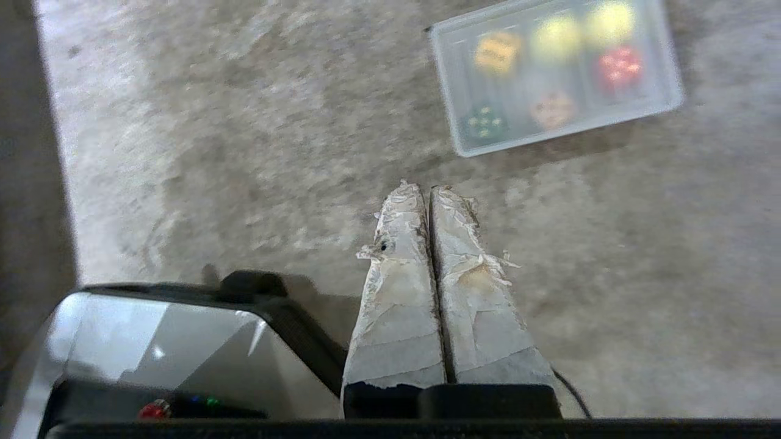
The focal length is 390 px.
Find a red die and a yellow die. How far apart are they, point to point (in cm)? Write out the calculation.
Red die: pixel (619, 61), depth ≈ 50.5 cm
Yellow die: pixel (497, 52), depth ≈ 53.9 cm
Gap in the image plane ≈ 15.2 cm
Depth gap = 53.9 - 50.5 = 3.4 cm
Distance = √(gap in the image plane² + depth gap²) = √(15.2² + 3.4²) = 15.6 cm
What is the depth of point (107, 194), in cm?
74.0
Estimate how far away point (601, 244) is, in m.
0.564
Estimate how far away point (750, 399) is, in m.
0.530
